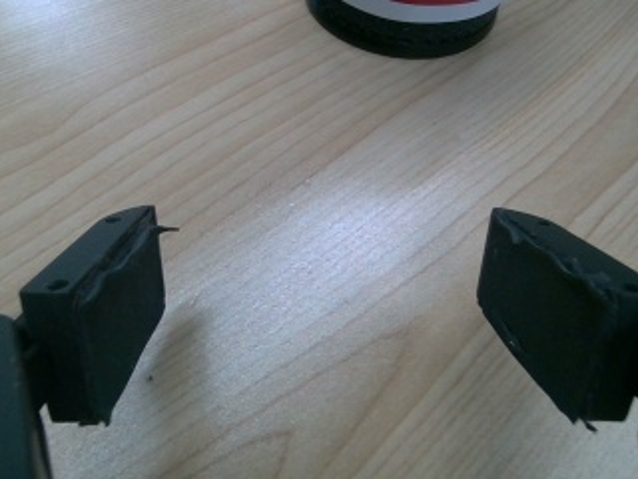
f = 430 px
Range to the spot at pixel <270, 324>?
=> 116 millimeters
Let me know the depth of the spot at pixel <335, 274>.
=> 124 millimeters
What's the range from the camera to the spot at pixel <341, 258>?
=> 127 millimeters
